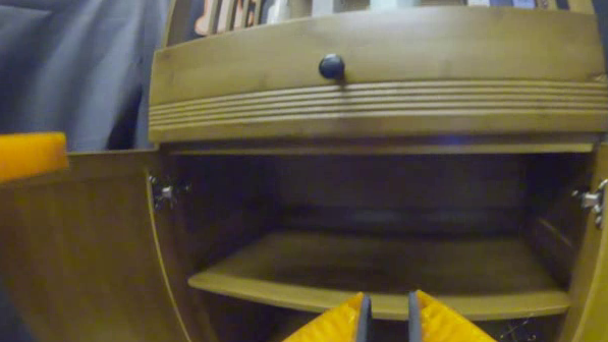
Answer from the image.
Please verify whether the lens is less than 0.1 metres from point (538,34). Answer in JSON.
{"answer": false}
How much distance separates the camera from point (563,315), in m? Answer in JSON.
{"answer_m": 0.244}
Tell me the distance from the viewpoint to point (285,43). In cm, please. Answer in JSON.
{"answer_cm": 29.5}
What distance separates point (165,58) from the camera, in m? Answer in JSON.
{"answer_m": 0.361}
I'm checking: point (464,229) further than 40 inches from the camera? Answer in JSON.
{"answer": false}
